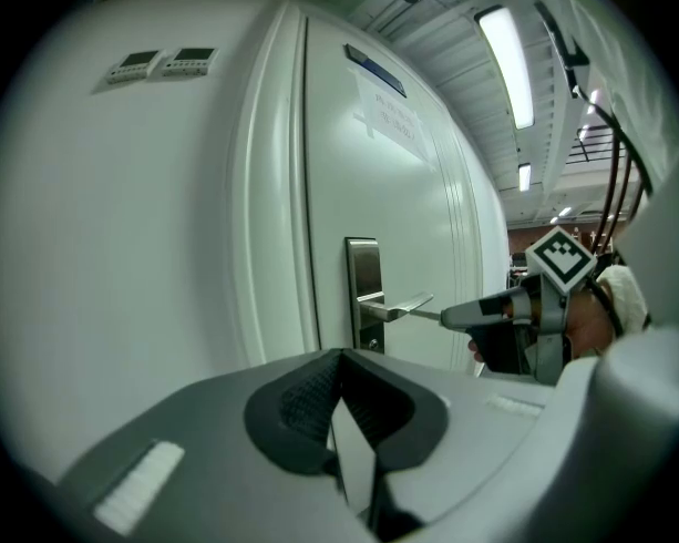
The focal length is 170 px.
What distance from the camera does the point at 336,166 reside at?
25.6 centimetres

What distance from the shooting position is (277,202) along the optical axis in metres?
0.195

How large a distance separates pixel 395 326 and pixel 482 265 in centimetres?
78.5

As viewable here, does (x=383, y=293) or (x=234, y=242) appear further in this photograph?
(x=383, y=293)

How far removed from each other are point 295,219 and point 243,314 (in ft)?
0.443

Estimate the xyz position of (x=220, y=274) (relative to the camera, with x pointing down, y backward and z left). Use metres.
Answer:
(0.003, -0.167, 0.134)

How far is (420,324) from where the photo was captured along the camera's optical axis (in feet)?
1.299

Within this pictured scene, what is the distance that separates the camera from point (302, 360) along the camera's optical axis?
0.087 meters

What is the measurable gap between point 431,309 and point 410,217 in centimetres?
26.2

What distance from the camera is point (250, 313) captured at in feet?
0.553

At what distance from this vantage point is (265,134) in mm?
177

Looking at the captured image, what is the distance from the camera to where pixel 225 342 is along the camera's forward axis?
0.166 meters

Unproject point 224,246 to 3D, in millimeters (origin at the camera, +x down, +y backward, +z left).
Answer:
(-28, -165, 128)

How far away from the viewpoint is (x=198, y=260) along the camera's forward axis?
15.5 cm

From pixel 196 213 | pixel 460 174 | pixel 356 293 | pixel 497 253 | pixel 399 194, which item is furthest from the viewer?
pixel 497 253

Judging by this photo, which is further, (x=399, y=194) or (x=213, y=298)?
(x=399, y=194)

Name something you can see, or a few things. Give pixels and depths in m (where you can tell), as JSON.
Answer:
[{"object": "keyhole", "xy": [373, 346], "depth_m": 0.282}, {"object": "handle", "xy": [399, 308], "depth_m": 0.240}, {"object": "key", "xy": [431, 315]}]

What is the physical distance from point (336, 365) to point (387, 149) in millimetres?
440
